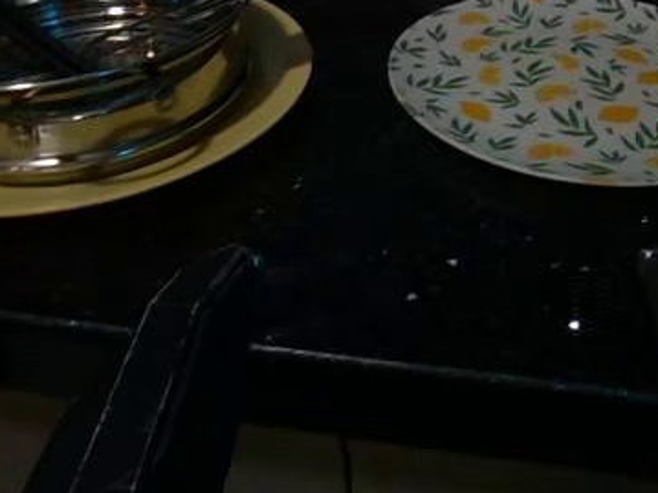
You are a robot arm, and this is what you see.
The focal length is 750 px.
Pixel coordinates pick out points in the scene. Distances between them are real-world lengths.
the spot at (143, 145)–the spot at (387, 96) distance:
0.124 meters.
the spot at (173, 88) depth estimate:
0.315 meters.
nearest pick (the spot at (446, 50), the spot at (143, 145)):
The spot at (143, 145).
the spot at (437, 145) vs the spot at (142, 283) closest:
The spot at (142, 283).
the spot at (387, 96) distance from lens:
0.371 meters.
